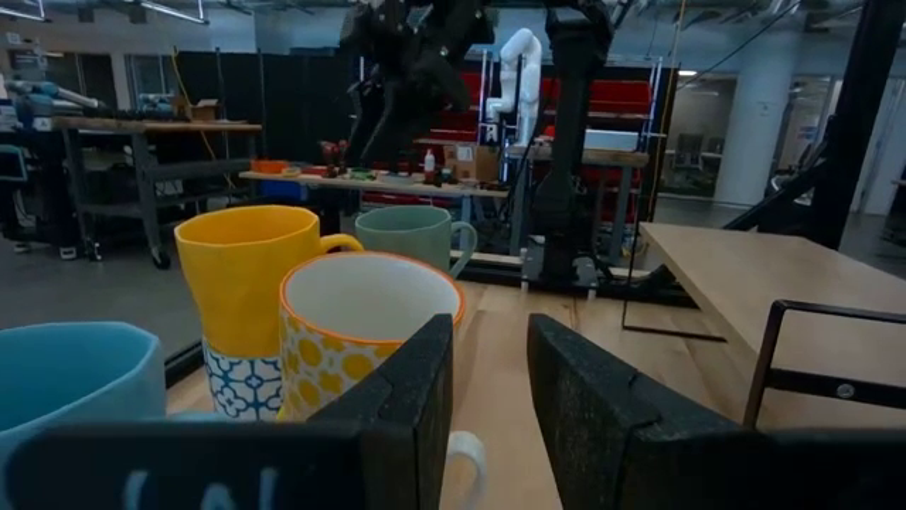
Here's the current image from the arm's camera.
**What's the straight-line gap from fingertip to the handle near <463, 445>?
A. 155 mm
B. 316 mm
C. 648 mm**
A. 155 mm

**Relative to the gripper, is the blue mug near <79, 367> on the left?
A. Yes
B. No**
A. Yes

**how far is the patterned mug near <360, 296> away from the gripper tips
A. 143 mm
B. 88 mm**
A. 143 mm

